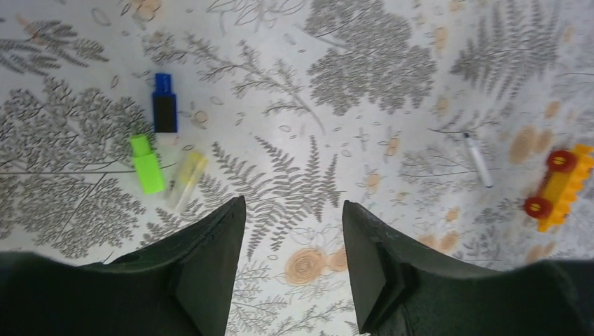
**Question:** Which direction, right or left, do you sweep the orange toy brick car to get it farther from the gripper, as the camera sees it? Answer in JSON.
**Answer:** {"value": "right"}

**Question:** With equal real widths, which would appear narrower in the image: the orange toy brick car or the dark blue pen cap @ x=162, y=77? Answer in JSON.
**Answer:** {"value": "the orange toy brick car"}

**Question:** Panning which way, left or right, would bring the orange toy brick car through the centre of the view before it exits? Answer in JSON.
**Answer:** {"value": "right"}

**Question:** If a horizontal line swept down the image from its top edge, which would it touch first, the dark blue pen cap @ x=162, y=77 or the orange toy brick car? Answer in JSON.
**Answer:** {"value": "the dark blue pen cap"}

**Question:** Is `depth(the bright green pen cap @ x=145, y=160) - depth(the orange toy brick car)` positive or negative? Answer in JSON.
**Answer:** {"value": "negative"}

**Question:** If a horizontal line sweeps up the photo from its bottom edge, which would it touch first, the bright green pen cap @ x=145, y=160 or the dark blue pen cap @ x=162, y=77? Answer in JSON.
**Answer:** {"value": "the bright green pen cap"}

